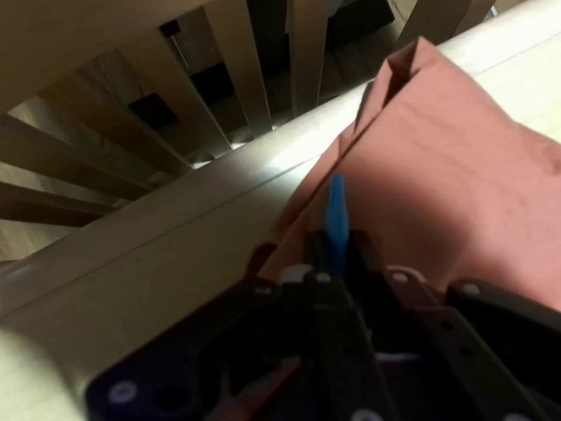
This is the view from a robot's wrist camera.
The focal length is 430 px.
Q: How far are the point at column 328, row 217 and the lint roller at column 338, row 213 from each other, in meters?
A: 0.004 meters
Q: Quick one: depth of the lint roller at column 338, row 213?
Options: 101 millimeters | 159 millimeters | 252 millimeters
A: 159 millimeters
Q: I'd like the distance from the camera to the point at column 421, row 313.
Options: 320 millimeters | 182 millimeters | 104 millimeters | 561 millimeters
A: 104 millimeters
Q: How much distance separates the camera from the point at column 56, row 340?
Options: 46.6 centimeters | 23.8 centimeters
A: 23.8 centimeters
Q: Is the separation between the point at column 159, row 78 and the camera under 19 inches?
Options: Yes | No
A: Yes
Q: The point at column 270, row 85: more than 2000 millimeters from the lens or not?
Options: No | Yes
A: No
